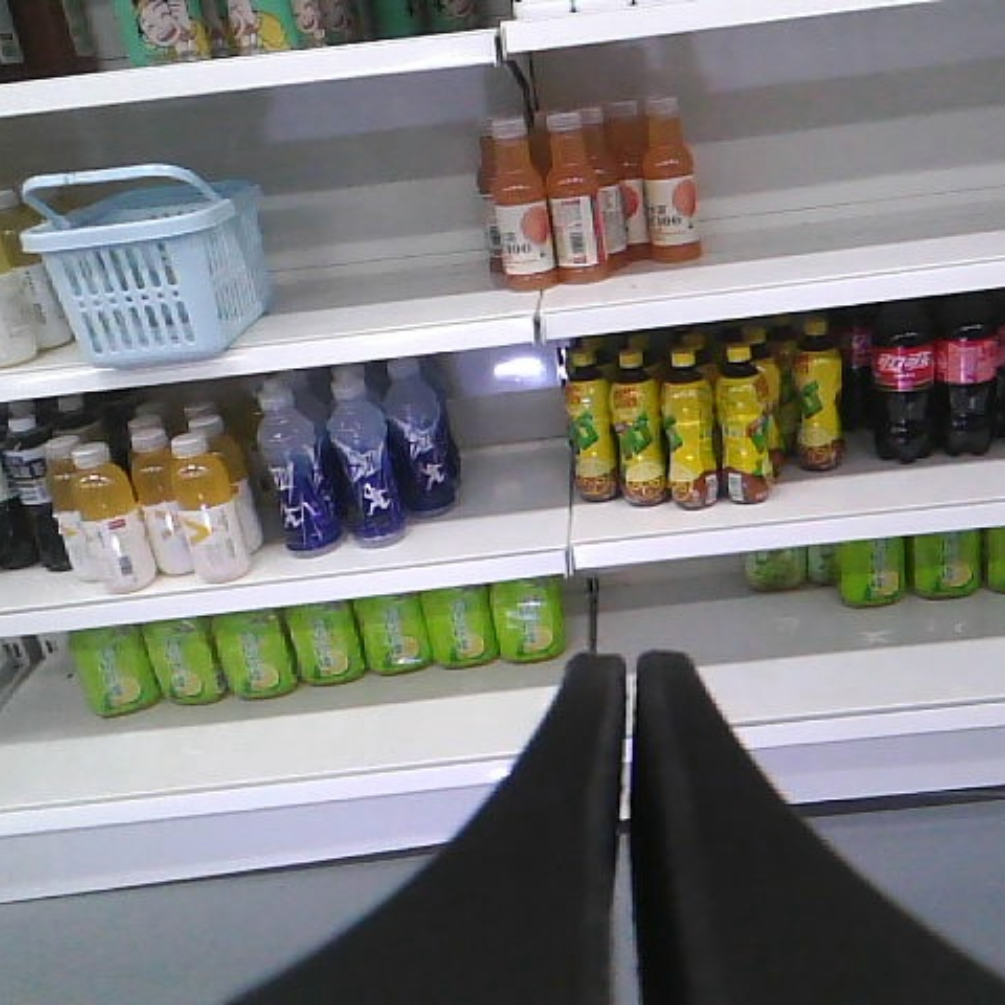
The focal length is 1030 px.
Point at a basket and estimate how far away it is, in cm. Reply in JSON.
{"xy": [160, 277], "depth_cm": 109.6}
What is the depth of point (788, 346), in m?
1.361
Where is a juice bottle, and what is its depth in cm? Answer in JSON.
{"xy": [666, 162], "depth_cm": 111.4}
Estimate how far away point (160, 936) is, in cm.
125.5
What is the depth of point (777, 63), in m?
1.256
